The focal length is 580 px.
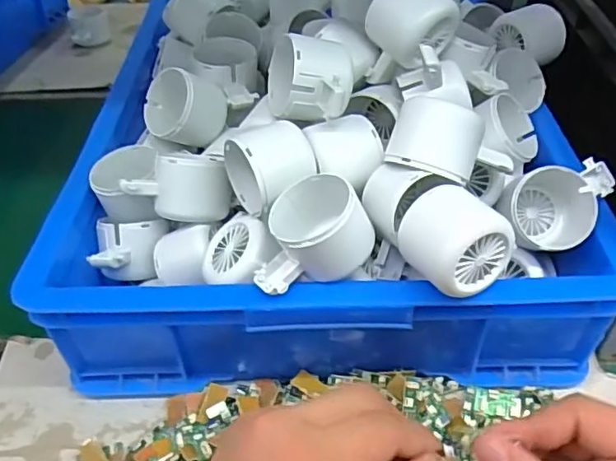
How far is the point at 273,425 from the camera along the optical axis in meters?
0.258

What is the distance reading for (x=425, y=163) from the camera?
14.59 inches

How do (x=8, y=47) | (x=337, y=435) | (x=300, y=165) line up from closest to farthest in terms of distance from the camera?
(x=337, y=435) → (x=300, y=165) → (x=8, y=47)

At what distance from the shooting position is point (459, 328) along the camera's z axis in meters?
0.477

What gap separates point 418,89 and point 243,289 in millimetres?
199

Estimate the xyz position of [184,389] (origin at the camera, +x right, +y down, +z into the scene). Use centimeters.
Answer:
(-9.5, 12.3, 45.0)

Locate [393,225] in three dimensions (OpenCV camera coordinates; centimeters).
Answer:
(5.4, -0.3, 37.1)

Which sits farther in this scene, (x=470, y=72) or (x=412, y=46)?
(x=470, y=72)

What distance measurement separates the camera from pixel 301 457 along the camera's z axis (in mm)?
249

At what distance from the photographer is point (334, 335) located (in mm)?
462

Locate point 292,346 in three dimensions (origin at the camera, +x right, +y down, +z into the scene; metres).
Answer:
(-0.012, 0.094, 0.470)

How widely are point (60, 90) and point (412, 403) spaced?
66.6cm

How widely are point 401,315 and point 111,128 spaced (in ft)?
1.047

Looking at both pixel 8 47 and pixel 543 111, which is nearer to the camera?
pixel 543 111

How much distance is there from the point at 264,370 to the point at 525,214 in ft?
0.783

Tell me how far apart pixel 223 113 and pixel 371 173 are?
17.2cm

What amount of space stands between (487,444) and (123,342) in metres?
0.263

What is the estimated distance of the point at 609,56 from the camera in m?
0.525

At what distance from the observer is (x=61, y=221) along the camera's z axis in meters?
0.423

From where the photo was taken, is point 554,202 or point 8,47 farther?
point 8,47

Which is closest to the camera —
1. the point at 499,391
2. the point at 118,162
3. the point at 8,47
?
the point at 499,391

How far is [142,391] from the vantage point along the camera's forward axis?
1.469 feet

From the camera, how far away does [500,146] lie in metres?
0.445
